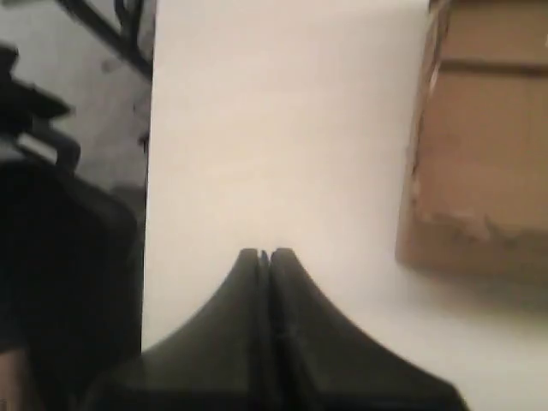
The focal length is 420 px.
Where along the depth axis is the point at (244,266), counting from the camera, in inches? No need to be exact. Around 4 in
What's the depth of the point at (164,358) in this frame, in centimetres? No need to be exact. Around 6 cm
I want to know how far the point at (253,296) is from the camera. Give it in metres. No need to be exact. Around 0.09 m
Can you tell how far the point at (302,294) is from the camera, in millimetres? Around 91 mm
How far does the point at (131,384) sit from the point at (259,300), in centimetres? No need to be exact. Around 4 cm
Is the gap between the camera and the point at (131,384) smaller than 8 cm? Yes
